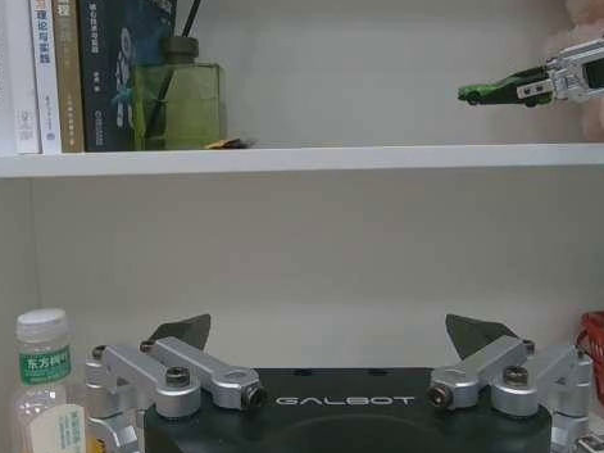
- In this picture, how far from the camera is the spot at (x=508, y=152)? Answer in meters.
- ~0.425 m
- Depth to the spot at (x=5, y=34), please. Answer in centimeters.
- ~44.0 cm
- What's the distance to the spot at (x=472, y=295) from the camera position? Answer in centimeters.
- ~69.6 cm
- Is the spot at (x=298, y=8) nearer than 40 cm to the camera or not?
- Nope
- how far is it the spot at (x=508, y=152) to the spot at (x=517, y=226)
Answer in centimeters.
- ~29.4 cm
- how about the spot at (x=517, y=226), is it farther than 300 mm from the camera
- Yep
